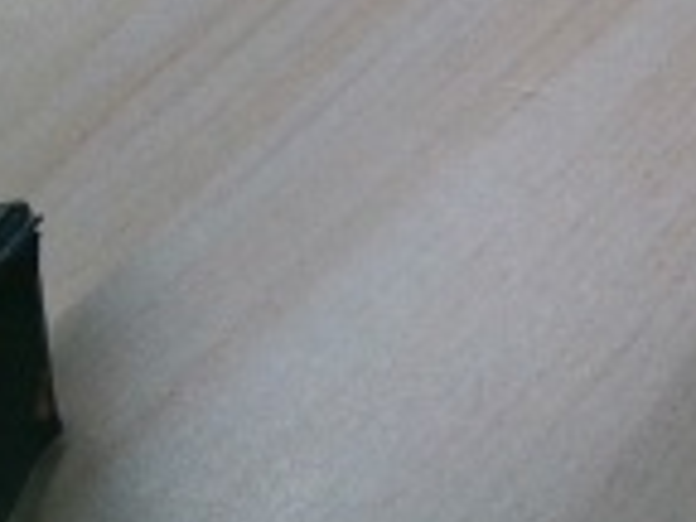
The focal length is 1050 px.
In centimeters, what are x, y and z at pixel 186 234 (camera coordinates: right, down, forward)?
(-1.8, -0.3, 12.0)

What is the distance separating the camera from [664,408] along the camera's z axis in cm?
11.2

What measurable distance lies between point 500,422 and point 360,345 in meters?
0.017

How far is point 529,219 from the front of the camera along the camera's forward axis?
11.9 cm

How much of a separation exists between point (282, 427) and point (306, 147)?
0.108 feet

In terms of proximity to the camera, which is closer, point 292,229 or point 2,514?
point 2,514

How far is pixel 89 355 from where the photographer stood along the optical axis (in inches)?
4.53

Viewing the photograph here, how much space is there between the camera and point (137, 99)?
126mm

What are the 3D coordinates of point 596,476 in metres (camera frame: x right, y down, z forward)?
(0.026, 0.022, 0.109)

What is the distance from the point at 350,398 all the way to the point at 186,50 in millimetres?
48

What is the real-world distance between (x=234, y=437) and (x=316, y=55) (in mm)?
47

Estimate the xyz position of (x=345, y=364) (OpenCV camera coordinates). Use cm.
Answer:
(0.0, 1.1, 11.4)

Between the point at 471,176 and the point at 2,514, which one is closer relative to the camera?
the point at 2,514

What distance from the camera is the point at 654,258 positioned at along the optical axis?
0.118 metres

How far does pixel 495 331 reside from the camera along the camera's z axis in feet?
0.377

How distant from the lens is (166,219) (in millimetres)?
120

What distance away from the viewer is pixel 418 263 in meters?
0.118

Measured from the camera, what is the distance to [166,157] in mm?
123

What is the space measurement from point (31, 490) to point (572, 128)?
7.2 centimetres
